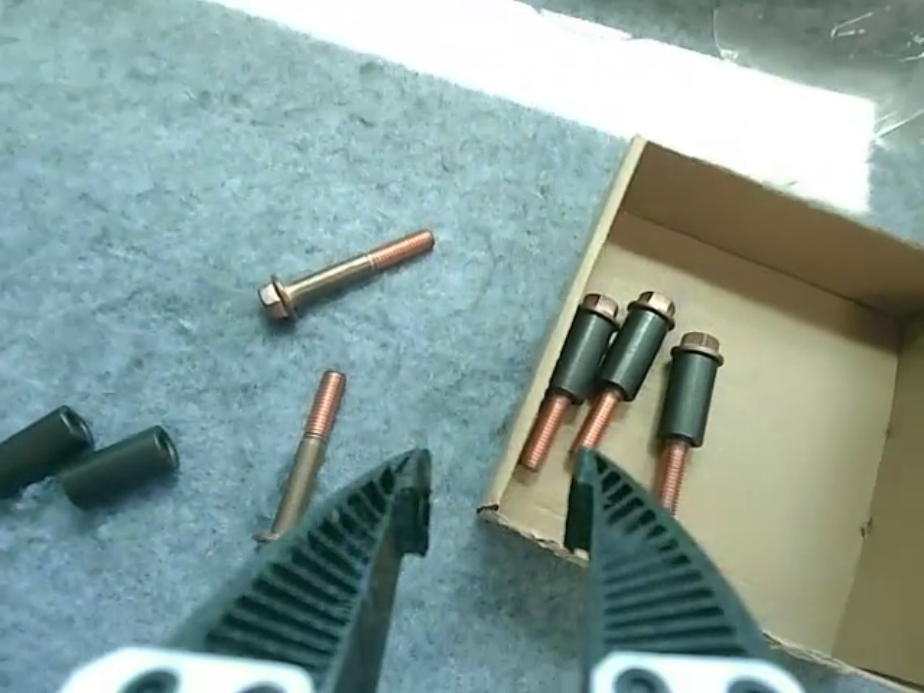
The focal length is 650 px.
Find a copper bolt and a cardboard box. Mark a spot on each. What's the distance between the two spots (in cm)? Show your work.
Copper bolt: pixel (280, 296), depth ≈ 25.6 cm
Cardboard box: pixel (803, 484), depth ≈ 26.6 cm
Offset across the image ≈ 22.3 cm
Depth offset = 26.6 − 25.6 = 1.0 cm
Total distance = √(offset across the image² + depth offset²) = √(22.3² + 1.0²) = 22.3 cm
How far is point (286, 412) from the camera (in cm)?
25.7
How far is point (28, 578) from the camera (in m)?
0.23
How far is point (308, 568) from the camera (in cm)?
9.5
